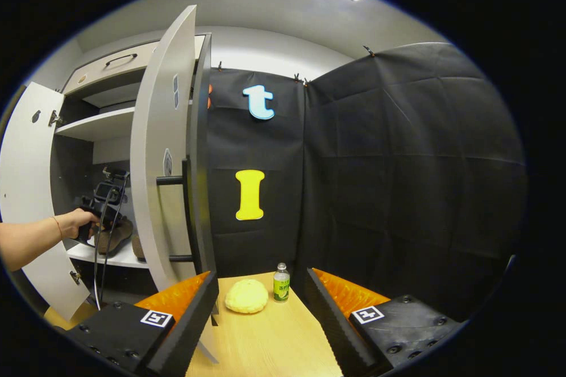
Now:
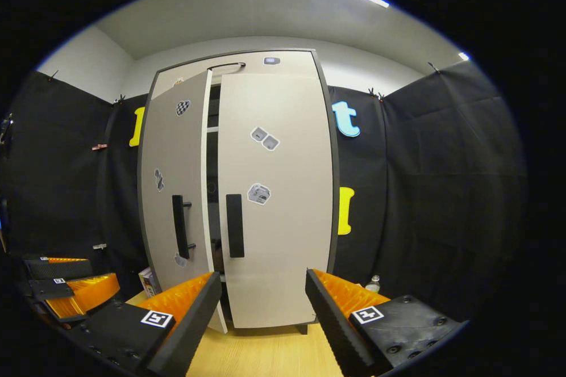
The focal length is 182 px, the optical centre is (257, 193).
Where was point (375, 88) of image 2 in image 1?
[301, 73]
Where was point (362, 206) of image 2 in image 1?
[275, 190]
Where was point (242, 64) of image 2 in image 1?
[134, 55]
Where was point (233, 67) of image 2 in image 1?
[127, 58]
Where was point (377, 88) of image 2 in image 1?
[303, 73]
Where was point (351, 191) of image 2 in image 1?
[261, 174]
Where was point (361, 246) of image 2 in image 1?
[278, 231]
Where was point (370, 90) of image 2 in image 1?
[296, 75]
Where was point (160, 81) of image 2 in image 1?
[71, 77]
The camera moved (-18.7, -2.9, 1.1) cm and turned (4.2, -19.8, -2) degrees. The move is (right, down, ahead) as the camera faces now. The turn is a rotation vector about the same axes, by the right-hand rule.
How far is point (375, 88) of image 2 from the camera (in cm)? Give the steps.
Match in image 1: (301, 73)
Lens distortion: too large to triangulate
Depth ≈ 104.8 cm
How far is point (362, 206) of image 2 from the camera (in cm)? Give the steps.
Match in image 1: (275, 190)
Lens distortion: too large to triangulate
Depth ≈ 107.1 cm
